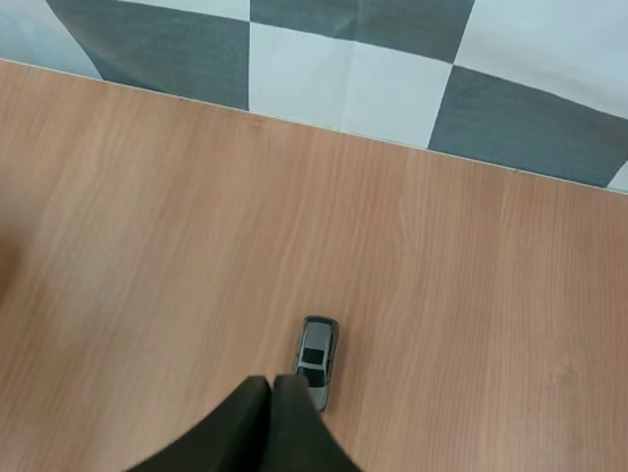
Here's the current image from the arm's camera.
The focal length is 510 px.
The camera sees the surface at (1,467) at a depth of 32.5 cm.
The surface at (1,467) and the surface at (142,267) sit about 15.5 cm from each other.
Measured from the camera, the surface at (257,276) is 38.5 cm away.
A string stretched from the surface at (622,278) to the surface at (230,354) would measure 30.8 cm.
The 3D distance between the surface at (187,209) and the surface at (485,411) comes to 26.9 cm.
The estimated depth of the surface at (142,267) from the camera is 38.6 cm.
